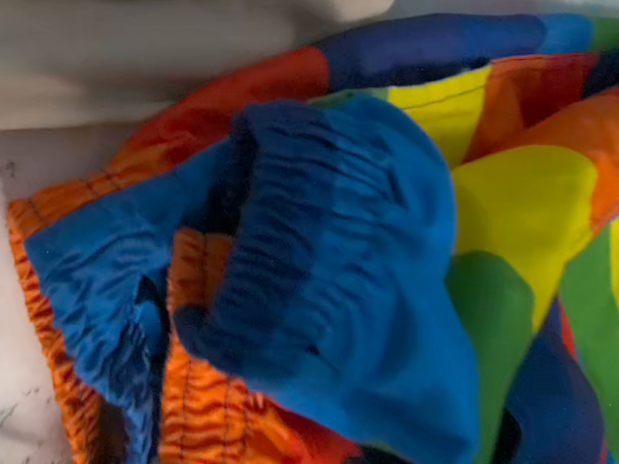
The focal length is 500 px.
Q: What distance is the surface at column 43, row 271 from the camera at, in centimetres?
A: 10.2 cm
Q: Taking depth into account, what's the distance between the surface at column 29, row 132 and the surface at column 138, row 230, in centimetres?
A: 4.8 cm
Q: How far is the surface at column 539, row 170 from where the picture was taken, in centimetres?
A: 18.7 cm
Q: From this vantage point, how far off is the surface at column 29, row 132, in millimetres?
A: 123 mm
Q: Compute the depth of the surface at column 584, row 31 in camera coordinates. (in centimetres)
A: 27.2 cm
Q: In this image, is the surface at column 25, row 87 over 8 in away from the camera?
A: no
